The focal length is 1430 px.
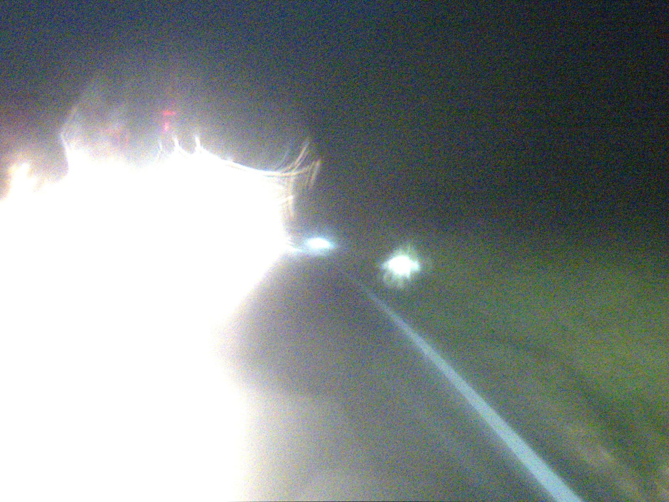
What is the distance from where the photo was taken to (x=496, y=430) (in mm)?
10748

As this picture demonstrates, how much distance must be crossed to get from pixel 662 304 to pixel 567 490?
31.1 ft

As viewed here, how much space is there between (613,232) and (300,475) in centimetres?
1658

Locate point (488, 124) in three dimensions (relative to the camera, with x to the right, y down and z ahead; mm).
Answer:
(4804, -3903, 44513)

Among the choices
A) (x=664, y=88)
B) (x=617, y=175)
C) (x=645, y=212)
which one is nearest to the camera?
(x=664, y=88)

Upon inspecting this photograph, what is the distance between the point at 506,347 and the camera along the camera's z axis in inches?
691

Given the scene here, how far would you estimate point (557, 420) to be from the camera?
36.9 feet

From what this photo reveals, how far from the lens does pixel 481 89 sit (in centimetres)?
5182

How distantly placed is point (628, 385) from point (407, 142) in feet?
188

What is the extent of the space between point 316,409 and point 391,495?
3.74 m

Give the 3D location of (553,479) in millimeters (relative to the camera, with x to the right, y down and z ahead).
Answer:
(1336, 1380, 8727)

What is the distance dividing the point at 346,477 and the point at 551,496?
1.23 metres

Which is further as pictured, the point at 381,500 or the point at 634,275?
the point at 634,275

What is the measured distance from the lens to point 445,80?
53.9m

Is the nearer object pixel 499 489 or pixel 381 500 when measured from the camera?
pixel 381 500

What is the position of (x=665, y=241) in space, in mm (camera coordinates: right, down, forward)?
(4800, -144, 20714)

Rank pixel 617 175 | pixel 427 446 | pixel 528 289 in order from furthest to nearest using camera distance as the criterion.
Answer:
pixel 617 175 → pixel 528 289 → pixel 427 446

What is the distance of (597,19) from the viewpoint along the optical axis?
29702mm

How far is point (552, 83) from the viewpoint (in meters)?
35.1

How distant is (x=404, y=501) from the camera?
801cm

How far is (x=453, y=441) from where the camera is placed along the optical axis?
405 inches

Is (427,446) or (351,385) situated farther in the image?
(351,385)

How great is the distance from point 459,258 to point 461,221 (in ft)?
25.4
